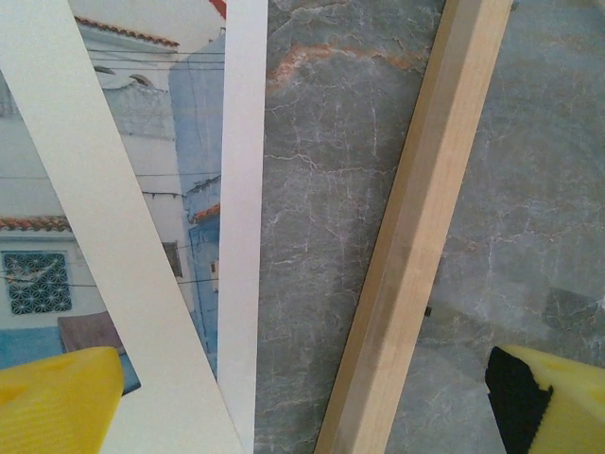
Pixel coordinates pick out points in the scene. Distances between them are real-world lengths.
- How long would a straight line from the point at column 555, row 68 to the point at column 543, row 63 be? Reply in plain English.
- Somewhere around 13 millimetres.
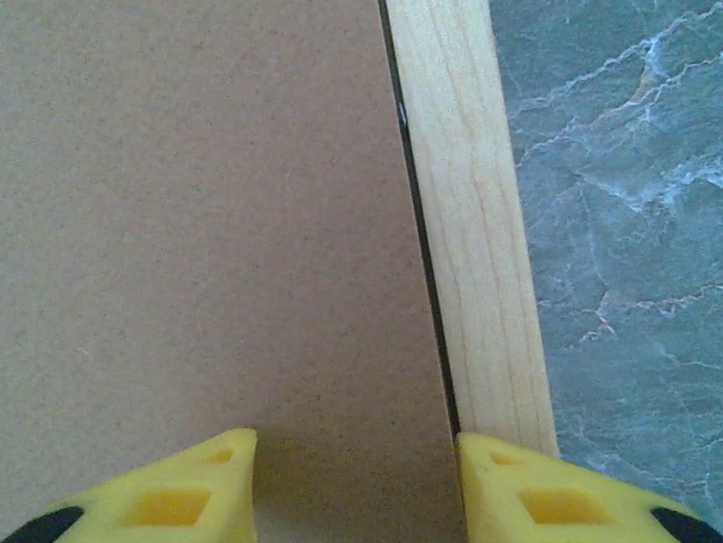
- How long would a straight line from the point at column 621, row 23 to the point at column 402, row 199 be? Reply in plain English.
- Somewhere around 64 millimetres.
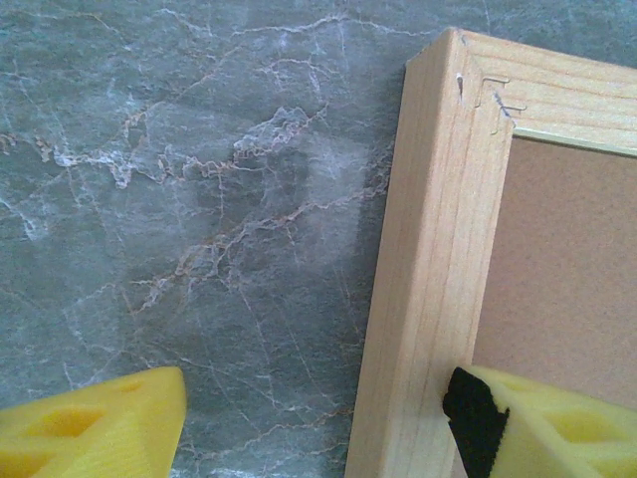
- How long would a straight line from the point at column 105, row 405 to the point at column 603, row 71 be? Reply in plain English.
- Somewhere around 127 millimetres.
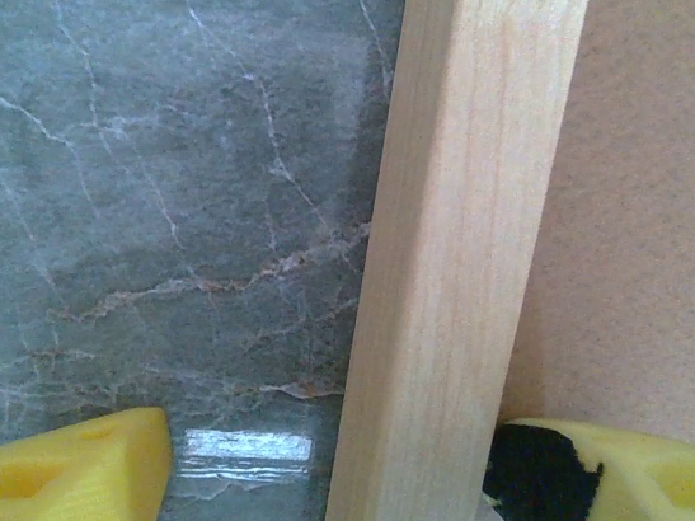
- How long would a straight line from the point at column 452, row 450 to the point at column 291, row 131 be? Reply in plain English.
- Somewhere around 58 millimetres.
